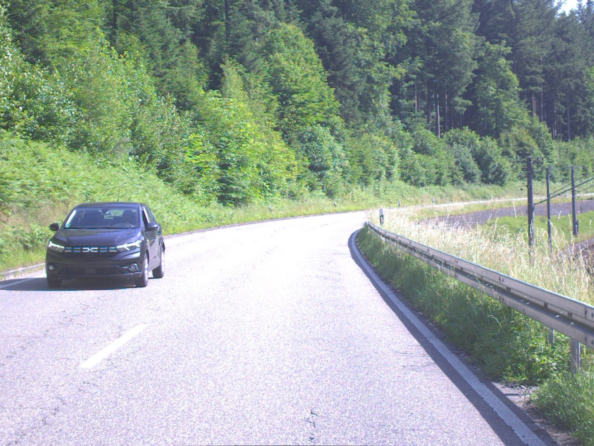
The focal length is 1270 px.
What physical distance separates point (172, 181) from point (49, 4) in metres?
10.5

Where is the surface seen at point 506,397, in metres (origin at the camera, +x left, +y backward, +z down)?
(-1.70, -10.32, 1.40)

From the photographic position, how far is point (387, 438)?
8.43 meters

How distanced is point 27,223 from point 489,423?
23515mm

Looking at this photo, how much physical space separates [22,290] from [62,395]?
40.3ft

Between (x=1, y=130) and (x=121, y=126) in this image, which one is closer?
(x=1, y=130)

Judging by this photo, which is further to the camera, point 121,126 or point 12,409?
point 121,126

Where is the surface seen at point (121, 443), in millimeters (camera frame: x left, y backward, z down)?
(1121, -8120, 1398)

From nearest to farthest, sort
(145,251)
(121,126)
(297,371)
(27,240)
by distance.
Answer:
(297,371), (145,251), (27,240), (121,126)

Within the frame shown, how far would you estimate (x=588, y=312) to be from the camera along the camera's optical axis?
11.4 meters

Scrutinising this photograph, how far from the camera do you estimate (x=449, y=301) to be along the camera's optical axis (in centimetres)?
1669

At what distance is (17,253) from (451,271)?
9873 millimetres

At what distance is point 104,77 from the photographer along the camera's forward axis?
5580 centimetres

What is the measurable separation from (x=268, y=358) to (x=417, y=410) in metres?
3.22

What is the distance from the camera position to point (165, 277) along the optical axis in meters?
25.5

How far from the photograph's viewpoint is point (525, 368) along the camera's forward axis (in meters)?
10.9

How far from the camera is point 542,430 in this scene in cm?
885

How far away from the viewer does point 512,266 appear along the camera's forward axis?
15072mm

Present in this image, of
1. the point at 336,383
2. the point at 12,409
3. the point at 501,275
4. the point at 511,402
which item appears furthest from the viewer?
the point at 501,275

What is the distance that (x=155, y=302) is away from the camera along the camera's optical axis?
19.2 meters

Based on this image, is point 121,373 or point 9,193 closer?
point 121,373

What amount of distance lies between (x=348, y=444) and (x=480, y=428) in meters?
1.19

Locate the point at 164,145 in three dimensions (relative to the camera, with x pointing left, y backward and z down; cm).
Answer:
(697, -6675, -406)
